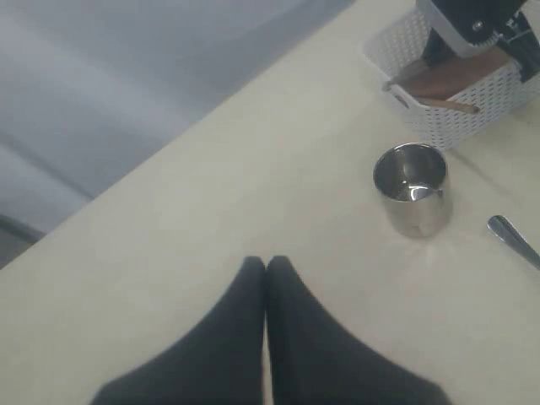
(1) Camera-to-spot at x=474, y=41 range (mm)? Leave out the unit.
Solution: 312
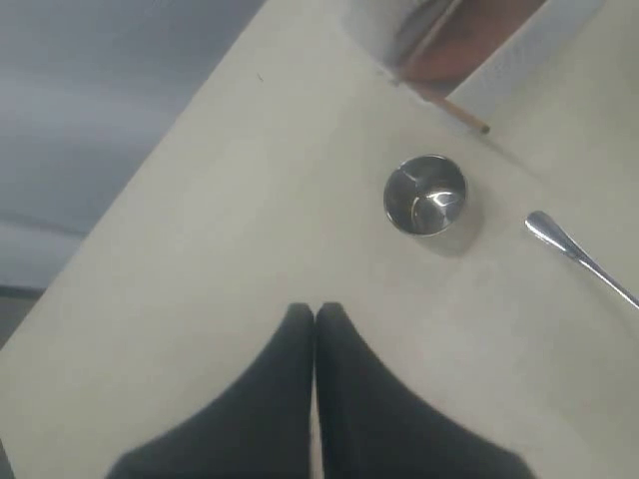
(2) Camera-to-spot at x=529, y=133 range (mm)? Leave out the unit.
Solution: 419
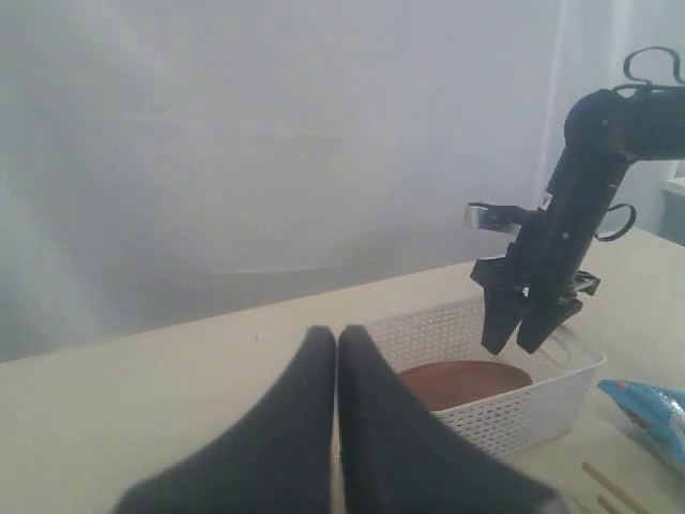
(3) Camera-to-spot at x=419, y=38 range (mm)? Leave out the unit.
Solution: 842
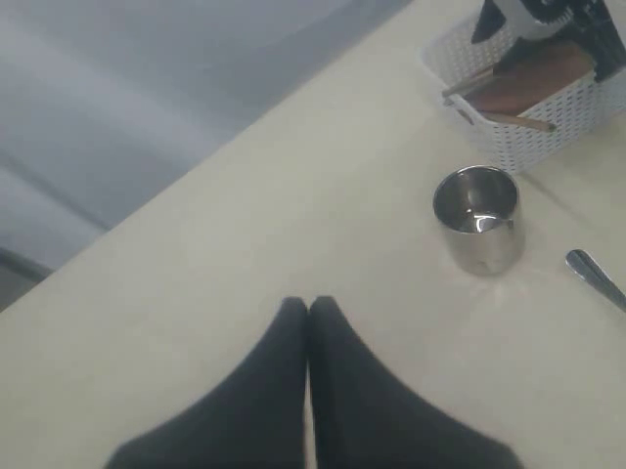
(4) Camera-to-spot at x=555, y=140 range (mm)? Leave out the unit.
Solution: 439
